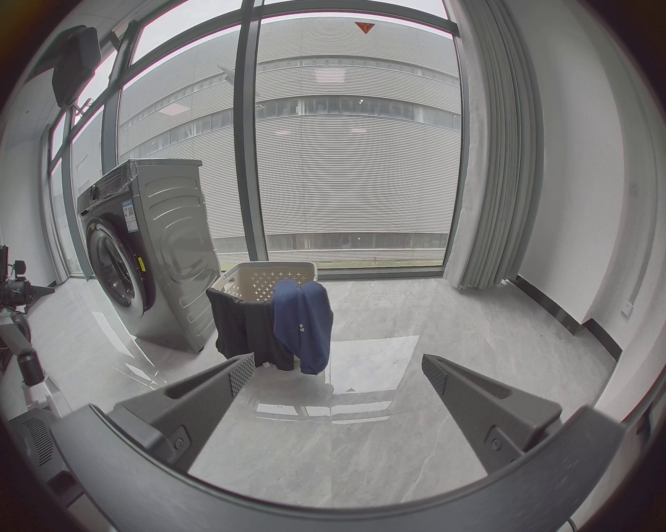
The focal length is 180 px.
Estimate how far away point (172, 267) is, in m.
0.56
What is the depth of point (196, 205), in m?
0.68
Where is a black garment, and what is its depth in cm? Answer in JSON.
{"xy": [267, 348], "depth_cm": 57.6}
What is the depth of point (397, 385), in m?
0.58
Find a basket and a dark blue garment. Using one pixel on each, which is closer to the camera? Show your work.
Basket: at (250, 281), depth ≈ 79.3 cm
Dark blue garment: at (304, 315), depth ≈ 51.3 cm
Compare the depths: 51.3 < 79.3
Answer: dark blue garment
